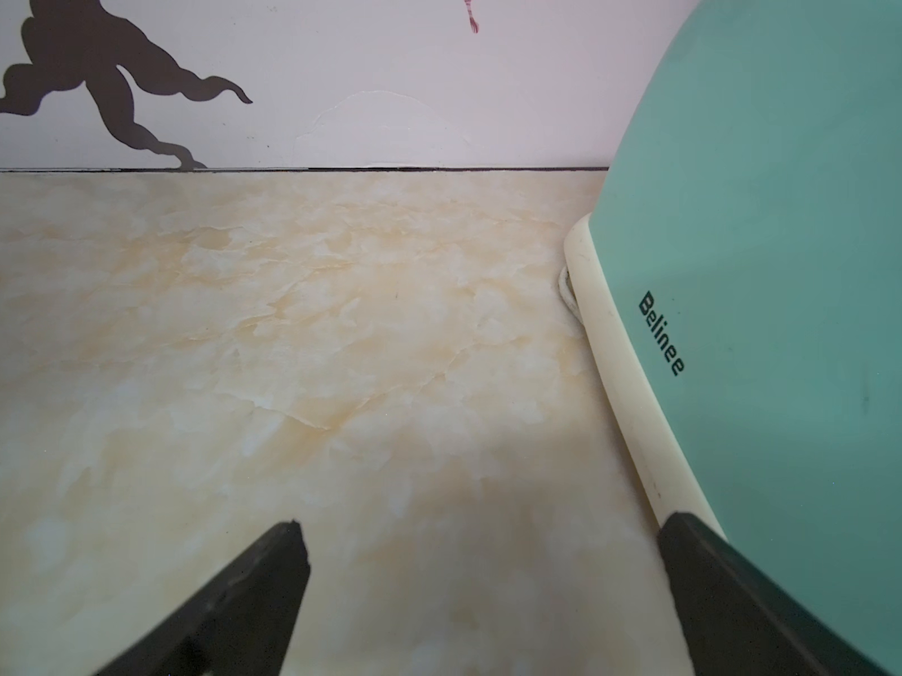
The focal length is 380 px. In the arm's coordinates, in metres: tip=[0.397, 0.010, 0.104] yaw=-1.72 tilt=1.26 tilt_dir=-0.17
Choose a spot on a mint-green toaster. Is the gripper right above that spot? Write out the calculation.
Mint-green toaster: pixel (835, 292)
Where the gripper would land: (475, 623)
Offset right in the image ≈ 0.106 m
Offset up in the image ≈ 0.057 m
Image right, in the arm's axes = (cos(yaw), sin(yaw)) = (cos(-1.72), sin(-1.72)) = (-0.149, -0.989)
Image up, in the arm's axes = (-sin(yaw), cos(yaw)) = (0.989, -0.149)
Move = offset right × image right + offset up × image up = 0.106 × (-0.149, -0.989) + 0.057 × (0.989, -0.149) = (0.041, -0.113) m
New position = tip + move = (0.397, 0.010) + (0.041, -0.113) = (0.438, -0.103) m
Length of the move = √(0.041² + (-0.113)²) = 0.120 m
Lined up (within 0.02 m)? 0.120 ≥ 0.02, so no
